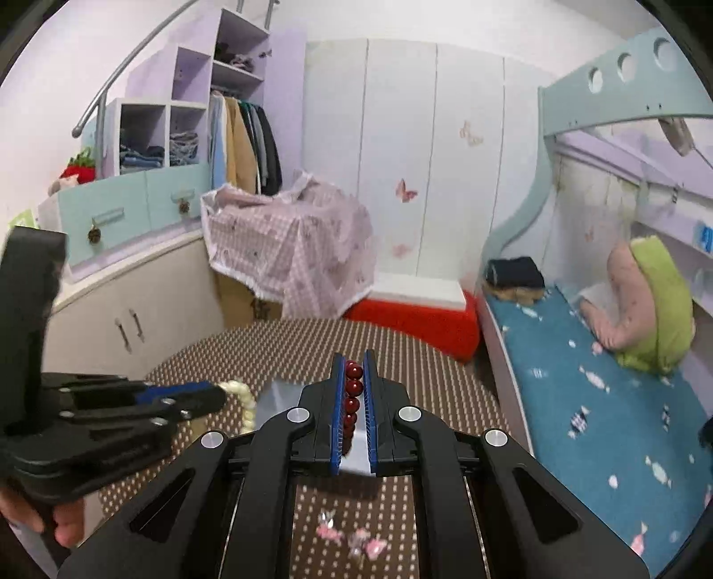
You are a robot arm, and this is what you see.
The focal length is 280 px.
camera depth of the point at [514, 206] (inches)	52.9
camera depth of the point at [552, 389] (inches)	28.0
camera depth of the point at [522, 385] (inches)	30.2
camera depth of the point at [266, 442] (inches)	2.6
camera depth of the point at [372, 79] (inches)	48.2
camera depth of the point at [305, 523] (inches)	8.0
